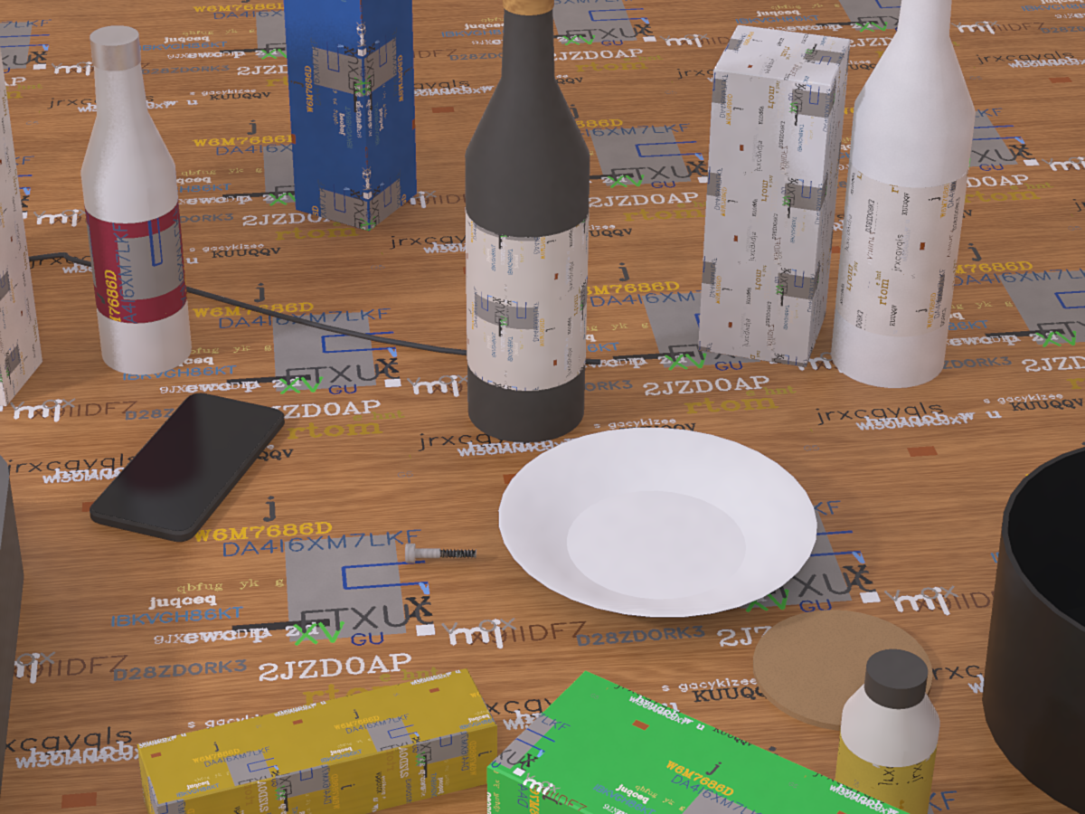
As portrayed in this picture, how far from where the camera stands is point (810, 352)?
5.044 feet

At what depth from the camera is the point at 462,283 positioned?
1618 millimetres

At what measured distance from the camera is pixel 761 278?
1.501 metres

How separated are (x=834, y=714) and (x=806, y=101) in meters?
0.405

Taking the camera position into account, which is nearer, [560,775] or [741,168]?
[560,775]

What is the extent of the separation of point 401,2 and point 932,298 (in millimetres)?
442

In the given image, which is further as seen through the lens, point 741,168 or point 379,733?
point 741,168

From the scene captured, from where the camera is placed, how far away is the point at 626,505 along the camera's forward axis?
1391 millimetres

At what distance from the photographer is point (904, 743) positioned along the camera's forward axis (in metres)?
1.108

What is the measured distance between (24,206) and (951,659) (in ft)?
2.646

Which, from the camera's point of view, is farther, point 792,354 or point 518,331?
point 792,354

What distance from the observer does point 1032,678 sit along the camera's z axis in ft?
3.824

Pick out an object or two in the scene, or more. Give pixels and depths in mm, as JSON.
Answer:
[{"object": "phone", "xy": [187, 468], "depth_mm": 1412}, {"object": "bottle", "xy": [526, 244], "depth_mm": 1372}]

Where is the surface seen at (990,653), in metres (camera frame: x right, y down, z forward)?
(0.240, 0.132, 1.220)

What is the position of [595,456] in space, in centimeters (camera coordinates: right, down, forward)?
(3.3, 3.1, 141.1)

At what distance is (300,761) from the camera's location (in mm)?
1145

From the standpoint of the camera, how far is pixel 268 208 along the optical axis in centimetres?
170.7

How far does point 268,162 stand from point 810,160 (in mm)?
503
